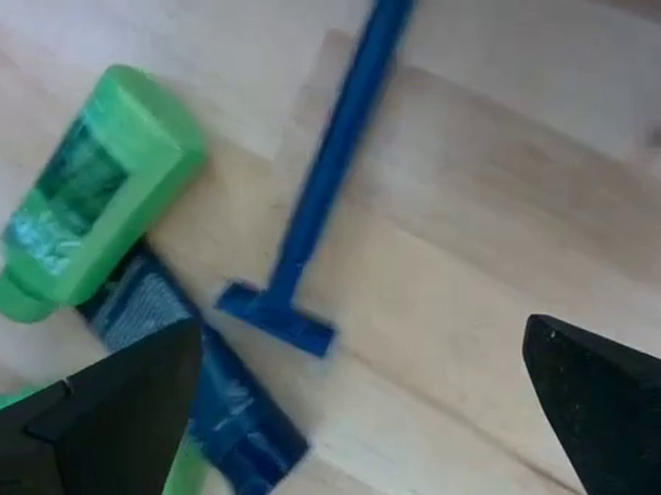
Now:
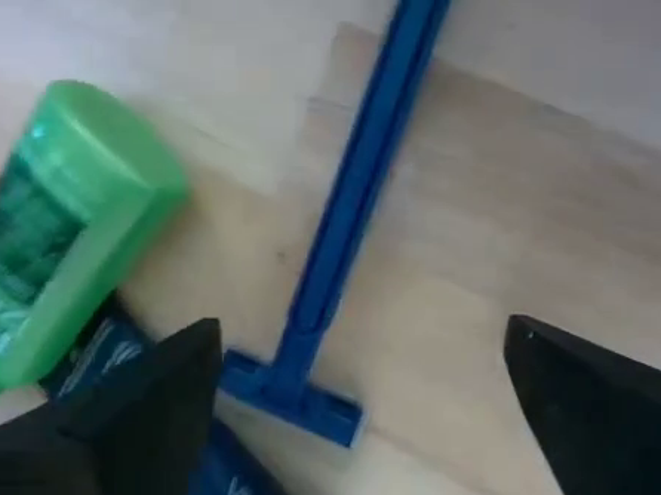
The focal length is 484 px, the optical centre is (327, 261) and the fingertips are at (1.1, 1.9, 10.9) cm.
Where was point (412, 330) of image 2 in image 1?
[376, 268]
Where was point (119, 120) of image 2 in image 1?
[159, 97]
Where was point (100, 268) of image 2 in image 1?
[138, 208]
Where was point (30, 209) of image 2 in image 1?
[89, 161]
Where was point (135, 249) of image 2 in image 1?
[164, 197]
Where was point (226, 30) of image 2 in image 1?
[242, 30]
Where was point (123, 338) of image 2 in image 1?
[149, 272]
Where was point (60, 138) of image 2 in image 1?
[115, 109]
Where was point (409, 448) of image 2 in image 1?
[373, 365]
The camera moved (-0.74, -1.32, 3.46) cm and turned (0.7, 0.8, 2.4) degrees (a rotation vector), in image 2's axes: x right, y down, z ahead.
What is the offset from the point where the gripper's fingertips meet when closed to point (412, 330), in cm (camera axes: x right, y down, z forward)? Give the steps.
Match in image 1: (376, 268)
Lens distortion: small
Corrected for the turn = (376, 268) rotated by (-0.7, -0.8, -2.4) degrees = (370, 272)
Parallax in y = 272 - 330 = -58 px
Pixels from centre = 272 - 261 = 11 px
Depth = (focal length × move down - pixels from centre × move ahead) / parallax = (484 × (-1.32) - 11 × 3.46) / (-58) = (-638.88 - 38.06) / (-58) = -676.94 / (-58) = 11.7 cm
Right of the camera = (x - centre x) × depth / focal length = (412 - 327) × 11.7 / 484 = 2.1 cm
Down from the camera = (y - centre y) × depth / focal length = (330 - 261) × 11.7 / 484 = 1.7 cm
From the fingertips = (right, down, depth) - fingertips = (2.1, 1.7, 11.7) - (1.1, 1.9, 10.9) = (1.0, -0.2, 0.8) cm
Between the fingers? maybe
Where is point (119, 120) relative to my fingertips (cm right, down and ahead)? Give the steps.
Match in image 1: (159, 97)
Lens distortion: small
Corrected for the turn = (159, 97) rotated by (-0.7, -0.8, -2.4) degrees = (145, 110)
Parallax in x = 145 - 119 = 26 px
Pixels from centre = 145 - 327 = -182 px
Depth = (focal length × move right - pixels from centre × move ahead) / parallax = (484 × (-0.74) - (-182) × 3.46) / 26 = (-358.16 - (-629.72)) / 26 = 271.56 / 26 = 10.4 cm
Right of the camera = (x - centre x) × depth / focal length = (119 - 327) × 10.4 / 484 = -4.5 cm
Down from the camera = (y - centre y) × depth / focal length = (120 - 261) × 10.4 / 484 = -3.0 cm
From the fingertips = (right, down, depth) - fingertips = (-4.5, -3.0, 10.4) - (1.1, 1.9, 10.9) = (-5.6, -4.9, -0.5) cm
Between the fingers? no
